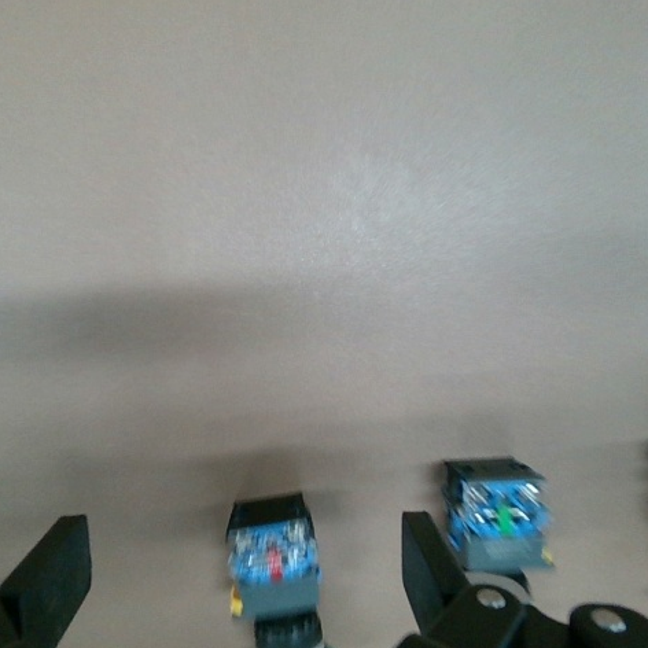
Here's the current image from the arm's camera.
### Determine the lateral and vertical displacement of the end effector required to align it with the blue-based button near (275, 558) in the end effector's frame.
You'd move 0.4in to the right and 1.4in down.

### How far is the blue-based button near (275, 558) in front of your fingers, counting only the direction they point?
The blue-based button near (275, 558): 1.6in.

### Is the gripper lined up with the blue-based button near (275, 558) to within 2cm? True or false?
False.

